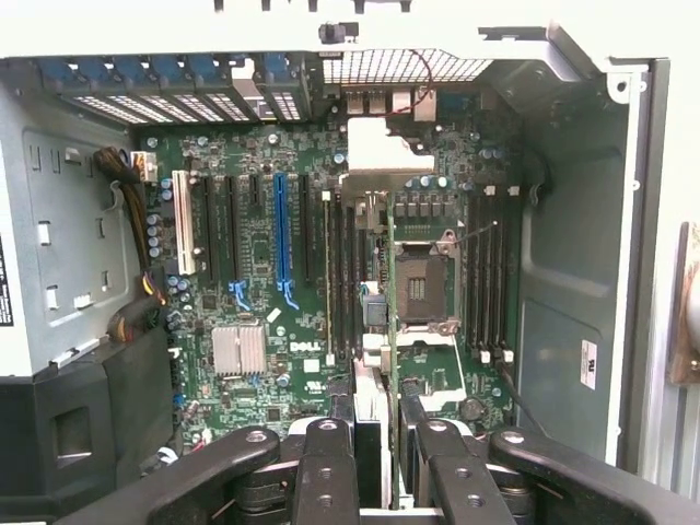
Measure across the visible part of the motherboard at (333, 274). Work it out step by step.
Real span ≈ 30.5 cm
Edges: (167, 289), (517, 259)
Apparent span = √((517 − 167)² + (289 − 259)²) = 351 px
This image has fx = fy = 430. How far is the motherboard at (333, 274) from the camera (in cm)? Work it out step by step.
Depth = focal length × real span / apparent span = 430 × 30.5 / 351 = 37.4 cm
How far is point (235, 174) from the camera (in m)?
0.36
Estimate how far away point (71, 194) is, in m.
0.27
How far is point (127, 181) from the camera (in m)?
0.31
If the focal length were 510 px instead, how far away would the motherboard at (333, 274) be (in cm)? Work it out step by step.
Depth = focal length × real span / apparent span = 510 × 30.5 / 351 = 44.3 cm
